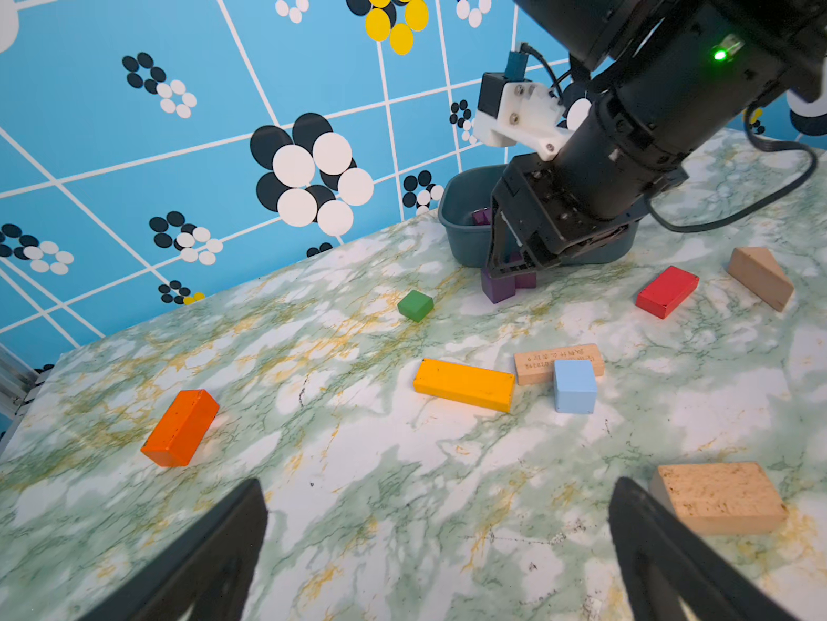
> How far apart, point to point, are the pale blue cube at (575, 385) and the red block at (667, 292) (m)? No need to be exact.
About 0.16 m, straight-line.
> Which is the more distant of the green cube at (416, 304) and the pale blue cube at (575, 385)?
The green cube is the more distant one.
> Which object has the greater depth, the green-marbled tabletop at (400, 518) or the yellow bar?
the yellow bar
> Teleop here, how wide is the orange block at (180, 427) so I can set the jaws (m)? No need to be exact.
Around 0.04 m across.
